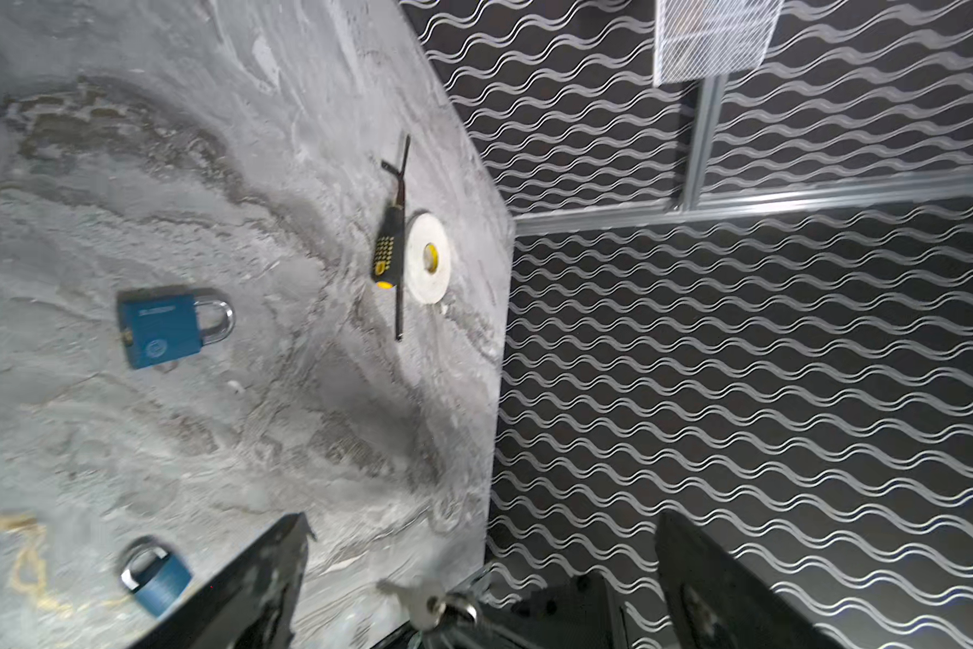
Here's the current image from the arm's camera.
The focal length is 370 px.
**Question:** Suppose another picture is butted against this photo's right edge. Is the blue padlock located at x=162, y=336 nearer that shared border than the opposite edge?
**Answer:** no

**Question:** Which side border of the image, right or left, has less space between it and the blue padlock?
**Answer:** left

